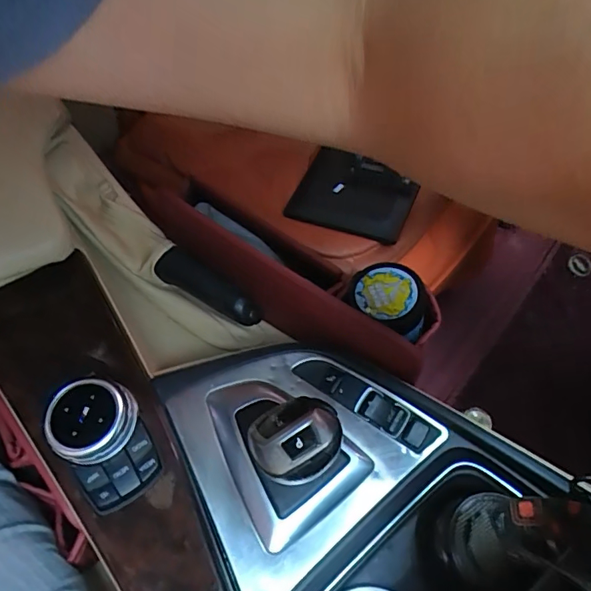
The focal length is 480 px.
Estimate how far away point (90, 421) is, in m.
0.327
